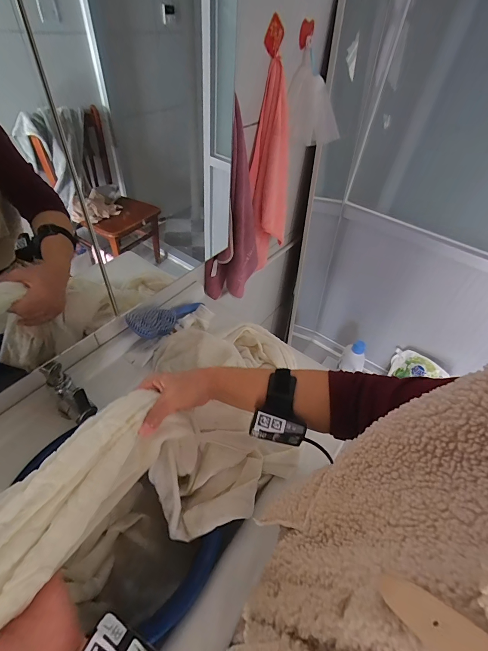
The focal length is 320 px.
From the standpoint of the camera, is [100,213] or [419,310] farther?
[100,213]

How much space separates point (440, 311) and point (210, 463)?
1.347 m

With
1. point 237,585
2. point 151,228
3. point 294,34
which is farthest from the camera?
point 151,228

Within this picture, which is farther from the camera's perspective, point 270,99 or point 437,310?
point 437,310

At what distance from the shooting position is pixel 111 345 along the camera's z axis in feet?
2.245

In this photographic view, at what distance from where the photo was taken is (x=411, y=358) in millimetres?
1595

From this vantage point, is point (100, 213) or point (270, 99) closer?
point (270, 99)

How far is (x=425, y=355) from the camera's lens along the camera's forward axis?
1.579 metres

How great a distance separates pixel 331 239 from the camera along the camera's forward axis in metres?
1.595

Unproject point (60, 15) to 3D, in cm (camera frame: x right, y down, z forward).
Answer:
(-95.0, -160.3, 163.7)

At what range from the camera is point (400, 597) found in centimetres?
17.6

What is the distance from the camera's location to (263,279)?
133.5 centimetres

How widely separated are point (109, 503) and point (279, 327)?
1.239m

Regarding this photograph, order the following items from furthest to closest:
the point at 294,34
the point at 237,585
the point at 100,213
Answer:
the point at 100,213, the point at 294,34, the point at 237,585

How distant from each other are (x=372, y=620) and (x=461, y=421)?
14.4 centimetres

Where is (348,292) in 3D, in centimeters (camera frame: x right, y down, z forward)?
(59.4, -18.9, 179.3)

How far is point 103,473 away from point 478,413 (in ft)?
1.162

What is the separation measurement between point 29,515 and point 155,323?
449 mm

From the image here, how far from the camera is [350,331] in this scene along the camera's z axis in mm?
1828

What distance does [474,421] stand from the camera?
0.762 feet

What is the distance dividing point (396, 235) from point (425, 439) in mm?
1255

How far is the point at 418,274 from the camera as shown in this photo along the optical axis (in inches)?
54.70

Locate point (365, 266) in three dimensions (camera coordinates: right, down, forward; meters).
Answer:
(0.619, -0.300, 1.615)
